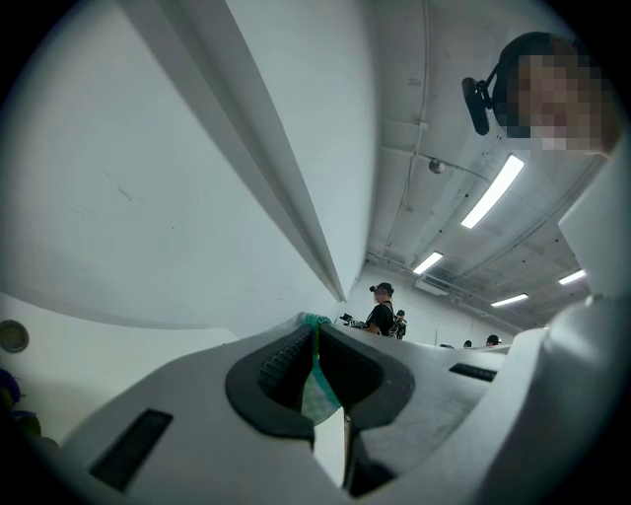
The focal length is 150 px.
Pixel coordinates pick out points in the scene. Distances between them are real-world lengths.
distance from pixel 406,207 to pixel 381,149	1.34m
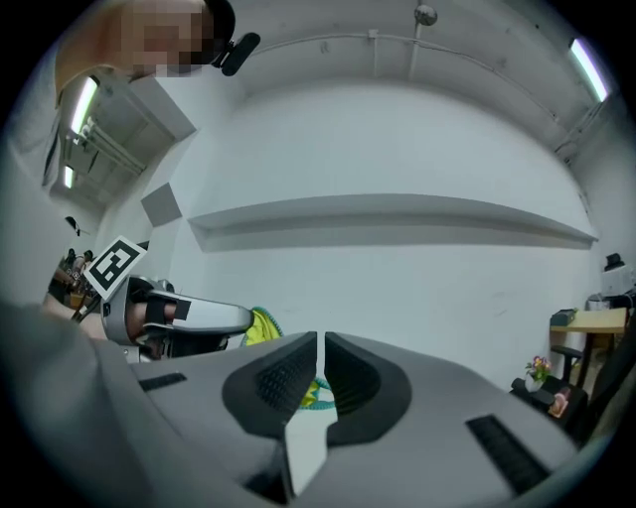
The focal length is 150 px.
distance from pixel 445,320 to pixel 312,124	1.21m
